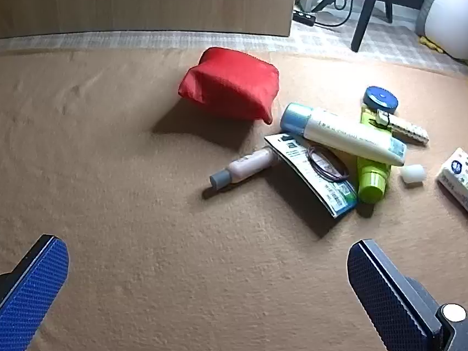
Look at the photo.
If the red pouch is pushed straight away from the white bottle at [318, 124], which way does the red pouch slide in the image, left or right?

left

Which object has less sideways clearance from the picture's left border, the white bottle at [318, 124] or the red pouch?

the red pouch

